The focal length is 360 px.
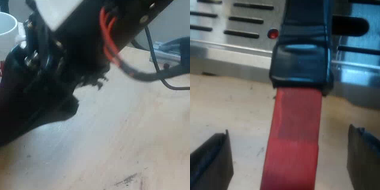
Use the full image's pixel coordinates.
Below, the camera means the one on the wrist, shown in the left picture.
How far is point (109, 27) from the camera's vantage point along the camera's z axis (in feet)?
0.766

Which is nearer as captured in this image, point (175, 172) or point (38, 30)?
point (38, 30)

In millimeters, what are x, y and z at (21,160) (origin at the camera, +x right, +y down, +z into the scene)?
(-87, 78, 429)

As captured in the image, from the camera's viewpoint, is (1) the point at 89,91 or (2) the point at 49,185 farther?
(1) the point at 89,91

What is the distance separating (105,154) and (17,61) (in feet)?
0.761

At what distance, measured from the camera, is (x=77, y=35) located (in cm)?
23.6

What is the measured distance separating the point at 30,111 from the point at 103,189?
0.183 meters

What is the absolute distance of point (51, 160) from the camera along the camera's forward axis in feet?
1.416

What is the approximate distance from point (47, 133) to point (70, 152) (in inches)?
1.81

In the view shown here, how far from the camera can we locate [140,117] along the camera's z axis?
1.665ft

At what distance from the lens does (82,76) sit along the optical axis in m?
0.252

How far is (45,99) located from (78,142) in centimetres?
22.2

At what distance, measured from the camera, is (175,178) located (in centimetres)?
41.8

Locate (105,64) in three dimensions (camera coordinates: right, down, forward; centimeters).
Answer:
(0.7, -2.2, 25.5)

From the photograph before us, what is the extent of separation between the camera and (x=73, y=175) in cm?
41.4

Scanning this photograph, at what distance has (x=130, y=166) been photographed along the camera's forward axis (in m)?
0.431

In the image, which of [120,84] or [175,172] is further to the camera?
[120,84]
